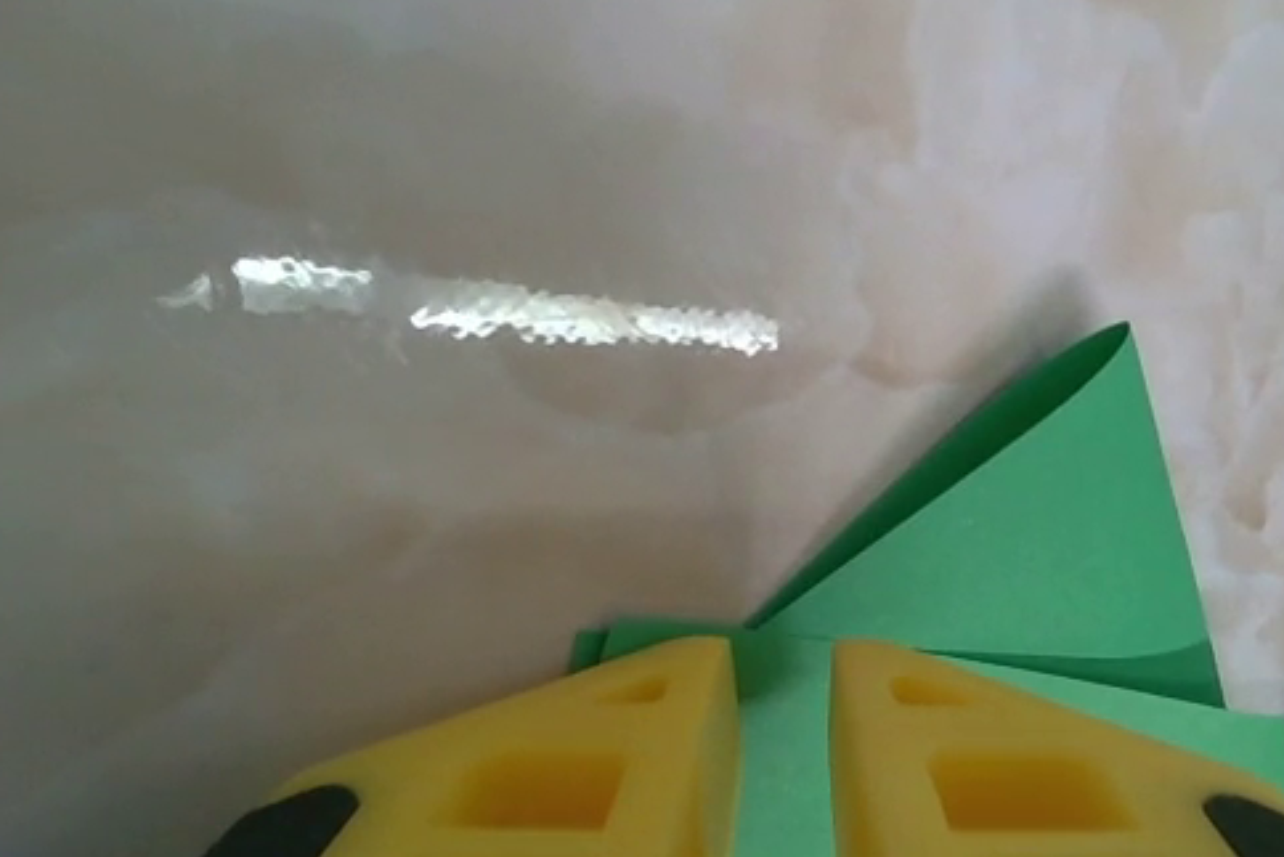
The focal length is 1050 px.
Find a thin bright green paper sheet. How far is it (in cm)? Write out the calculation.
Position in the image: (1027, 547)
Edges: (986, 658), (1033, 372)
Size in pixels = sqrt((1033 - 986)^2 + (658 - 372)^2) = 290 px
Real size ≈ 3.1 cm
Distance = focal length * real size / size in pixels = 1050 * 3.1 / 290 = 11.2 cm
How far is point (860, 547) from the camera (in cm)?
10.3
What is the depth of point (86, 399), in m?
0.062
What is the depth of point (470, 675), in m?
0.080
